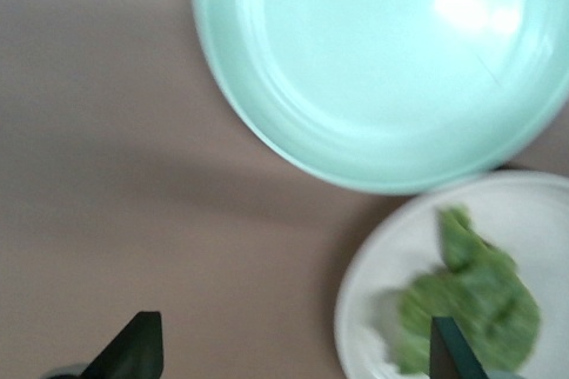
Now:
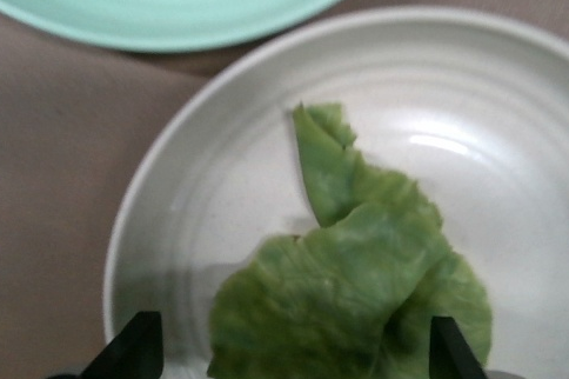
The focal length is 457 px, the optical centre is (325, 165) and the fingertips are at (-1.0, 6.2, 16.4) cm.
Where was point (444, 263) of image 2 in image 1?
[519, 294]
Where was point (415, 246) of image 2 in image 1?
[505, 287]
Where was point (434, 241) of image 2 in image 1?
[514, 284]
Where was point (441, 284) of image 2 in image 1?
[517, 305]
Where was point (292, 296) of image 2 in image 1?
[433, 307]
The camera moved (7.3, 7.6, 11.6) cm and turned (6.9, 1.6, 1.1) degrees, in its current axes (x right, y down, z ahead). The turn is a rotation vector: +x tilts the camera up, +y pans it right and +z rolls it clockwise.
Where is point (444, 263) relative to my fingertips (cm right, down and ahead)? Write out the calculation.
Same point in image 1: (519, 294)
Lens distortion: small
Corrected for the turn = (519, 294) rotated by (-6.9, -1.6, -1.1) degrees = (515, 350)
Shift in y = 350 − 263 = 87 px
Pixels from centre = 350 − 165 = 185 px
Depth = (focal length × move down − pixels from centre × move ahead) / shift = (457 × 7.6 − 185 × 11.6) / 87 = (3473.2 − 2146) / 87 = 1327.2 / 87 = 15.3 cm
Right of the camera = (x − centre x) × depth / focal length = (444 − 325) × 15.3 / 457 = 4.0 cm
Down from the camera = (y − centre y) × depth / focal length = (263 − 165) × 15.3 / 457 = 3.3 cm
From the fingertips = (right, down, depth) − fingertips = (4.0, 3.3, 15.3) − (-1.0, 6.2, 16.4) = (5.0, -2.9, -1.1) cm
Between the fingers? no
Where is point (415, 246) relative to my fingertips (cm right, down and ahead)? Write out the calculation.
Same point in image 1: (505, 287)
Lens distortion: small
Corrected for the turn = (505, 287) rotated by (-6.9, -1.6, -1.1) degrees = (500, 343)
Shift in y = 343 − 246 = 97 px
Pixels from centre = 343 − 165 = 178 px
Depth = (focal length × move down − pixels from centre × move ahead) / shift = (457 × 7.6 − 178 × 11.6) / 97 = (3473.2 − 2064.8) / 97 = 1408.4 / 97 = 14.5 cm
Right of the camera = (x − centre x) × depth / focal length = (415 − 325) × 14.5 / 457 = 2.9 cm
Down from the camera = (y − centre y) × depth / focal length = (246 − 165) × 14.5 / 457 = 2.6 cm
From the fingertips = (right, down, depth) − fingertips = (2.9, 2.6, 14.5) − (-1.0, 6.2, 16.4) = (3.9, -3.6, -1.9) cm
Between the fingers? no
